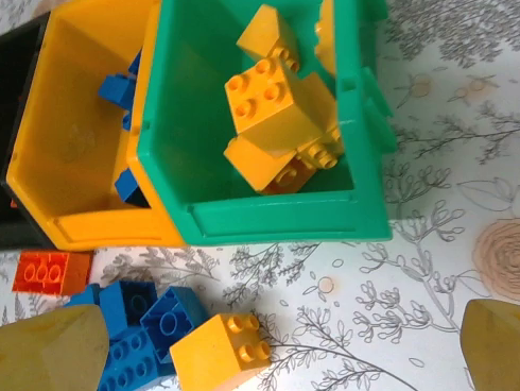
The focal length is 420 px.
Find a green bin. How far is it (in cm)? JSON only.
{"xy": [276, 222], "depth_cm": 21.4}
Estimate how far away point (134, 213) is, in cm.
25.6
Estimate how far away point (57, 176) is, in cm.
29.7
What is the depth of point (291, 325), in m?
0.233
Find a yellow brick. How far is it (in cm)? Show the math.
Location: (218, 355)
Opposite edges: (177, 374), (261, 337)
Span in pixels = sqrt((261 - 177)^2 + (374 - 337)^2) = 92 px
True span ≈ 4.8 cm
Depth = focal length * true span / span in pixels = 420 * 4.8 / 92 = 21.9 cm
